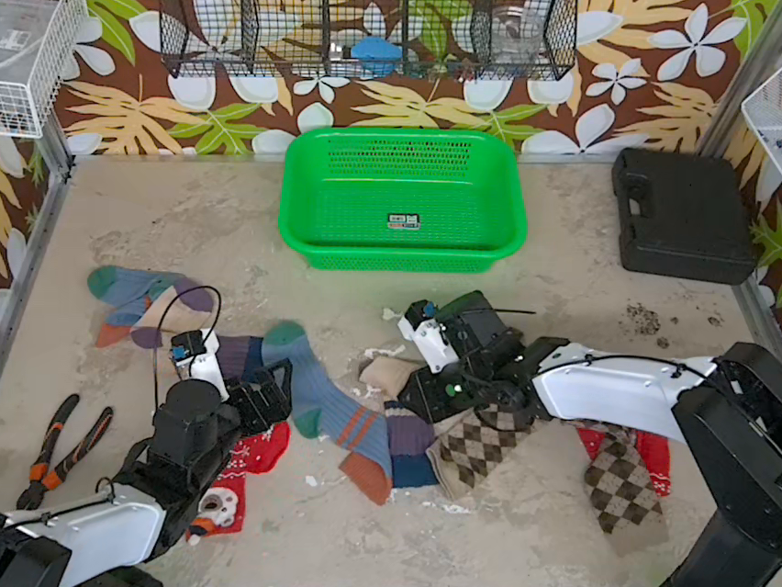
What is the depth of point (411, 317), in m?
0.872
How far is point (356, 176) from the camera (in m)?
1.186
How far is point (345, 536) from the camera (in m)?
0.826
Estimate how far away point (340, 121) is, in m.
1.210
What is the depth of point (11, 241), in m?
1.105
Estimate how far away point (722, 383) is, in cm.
52.7
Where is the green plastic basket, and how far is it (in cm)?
(368, 199), 116.7 cm
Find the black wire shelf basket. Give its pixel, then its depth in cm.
(334, 2), 99.0 cm
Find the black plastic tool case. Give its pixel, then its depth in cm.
(683, 214), 109.6 cm
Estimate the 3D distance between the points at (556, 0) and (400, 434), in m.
0.653
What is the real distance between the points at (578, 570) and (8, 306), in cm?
91.4
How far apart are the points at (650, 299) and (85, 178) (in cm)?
99.4
